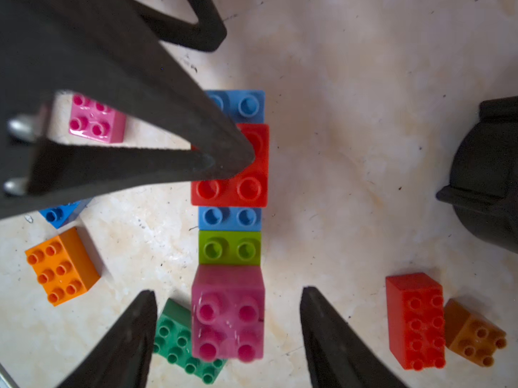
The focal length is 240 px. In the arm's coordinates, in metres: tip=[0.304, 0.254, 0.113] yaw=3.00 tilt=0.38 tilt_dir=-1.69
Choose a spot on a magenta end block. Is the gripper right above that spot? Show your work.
Magenta end block: at (228, 316)
Spot straight below the gripper: (225, 306)
Error right in the image ≈ 0.002 m
Error up in the image ≈ -0.004 m
Image right, in the arm's axes = (cos(yaw), sin(yaw)) = (cos(3.00), sin(3.00)) = (-0.990, 0.141)
Image up, in the arm's axes = (-sin(yaw), cos(yaw)) = (-0.141, -0.990)
Move = error right × image right + error up × image up = 0.002 × (-0.990, 0.141) + (-0.004) × (-0.141, -0.990) = (-0.001, 0.004) m
New position = tip + move = (0.304, 0.254) + (-0.001, 0.004) = (0.303, 0.258) m
Distance to move = √((-0.001)² + 0.004²) = 0.004 m
Lined up (within 0.02 m)? 0.004 < 0.02, so yes
